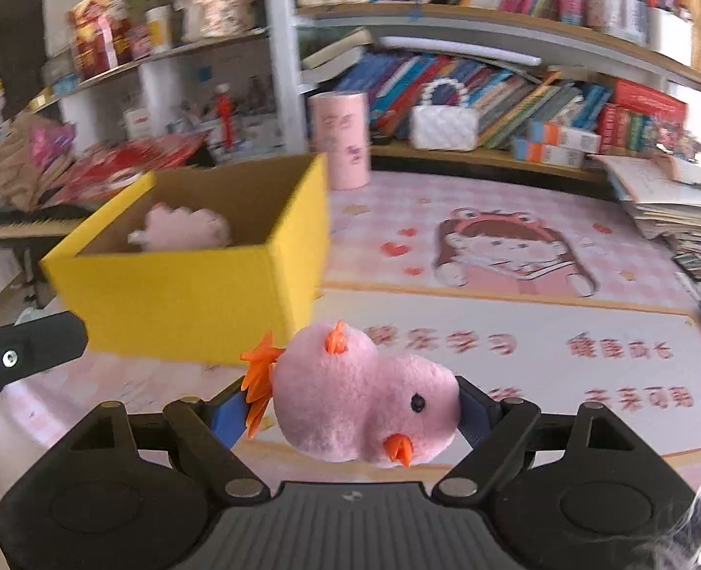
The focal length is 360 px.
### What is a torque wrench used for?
A torque wrench is used to tighten a bolt or nut to a specific torque.

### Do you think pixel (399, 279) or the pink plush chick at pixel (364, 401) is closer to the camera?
pink plush chick at pixel (364, 401)

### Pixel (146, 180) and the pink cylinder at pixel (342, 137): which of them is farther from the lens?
pink cylinder at pixel (342, 137)

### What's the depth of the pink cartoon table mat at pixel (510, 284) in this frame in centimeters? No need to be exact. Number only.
38

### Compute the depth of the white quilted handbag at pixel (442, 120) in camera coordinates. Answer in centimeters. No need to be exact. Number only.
61

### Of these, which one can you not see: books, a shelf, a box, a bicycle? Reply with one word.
Bicycle

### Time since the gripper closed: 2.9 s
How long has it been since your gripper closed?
It has been 2.9 seconds since the gripper closed.

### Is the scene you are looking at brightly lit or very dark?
Brightly lit

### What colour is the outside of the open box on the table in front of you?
Bright yellow

